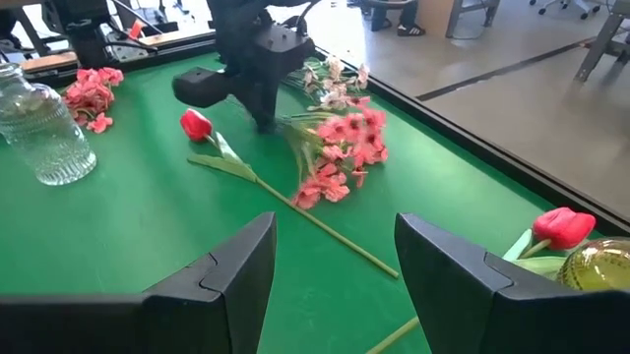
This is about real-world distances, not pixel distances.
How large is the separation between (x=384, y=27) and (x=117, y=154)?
3.53 m

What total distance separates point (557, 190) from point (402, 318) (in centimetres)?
22.5

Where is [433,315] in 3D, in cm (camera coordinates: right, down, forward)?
(3.1, 3.7, 8.3)

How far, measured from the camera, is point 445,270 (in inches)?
3.01

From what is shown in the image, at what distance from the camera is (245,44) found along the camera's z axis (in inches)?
13.84

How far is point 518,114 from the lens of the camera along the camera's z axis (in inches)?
80.57

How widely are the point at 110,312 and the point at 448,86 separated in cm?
262.7

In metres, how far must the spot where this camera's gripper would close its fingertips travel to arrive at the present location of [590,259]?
0.17

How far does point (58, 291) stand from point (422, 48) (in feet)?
10.44

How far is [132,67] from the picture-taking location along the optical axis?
59.8 cm

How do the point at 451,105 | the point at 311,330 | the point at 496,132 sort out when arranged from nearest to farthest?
the point at 311,330
the point at 496,132
the point at 451,105

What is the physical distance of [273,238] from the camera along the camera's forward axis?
0.10m

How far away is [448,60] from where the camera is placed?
106.27 inches

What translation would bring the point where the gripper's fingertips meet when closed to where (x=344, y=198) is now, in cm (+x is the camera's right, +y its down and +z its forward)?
(2.2, 0.7, 23.7)

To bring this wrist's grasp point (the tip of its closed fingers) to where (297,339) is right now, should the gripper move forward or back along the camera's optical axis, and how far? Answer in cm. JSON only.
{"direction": "forward", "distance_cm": 12.9}

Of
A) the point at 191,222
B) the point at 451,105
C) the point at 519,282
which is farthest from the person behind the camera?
the point at 451,105

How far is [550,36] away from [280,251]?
3853 millimetres

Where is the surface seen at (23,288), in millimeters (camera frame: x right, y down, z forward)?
(-250, 98, 273)

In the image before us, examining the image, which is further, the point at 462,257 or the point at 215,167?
the point at 215,167

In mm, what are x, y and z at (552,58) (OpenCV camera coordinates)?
(2020, -982, 2682)

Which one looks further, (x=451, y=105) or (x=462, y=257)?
(x=451, y=105)

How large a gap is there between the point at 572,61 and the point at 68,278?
3500mm

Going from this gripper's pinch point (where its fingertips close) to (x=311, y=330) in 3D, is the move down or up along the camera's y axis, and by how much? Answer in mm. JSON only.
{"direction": "down", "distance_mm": 101}

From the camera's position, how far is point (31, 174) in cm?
38.3

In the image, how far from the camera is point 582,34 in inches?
120.02

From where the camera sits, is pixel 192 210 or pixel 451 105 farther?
pixel 451 105

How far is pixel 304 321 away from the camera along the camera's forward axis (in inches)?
9.78
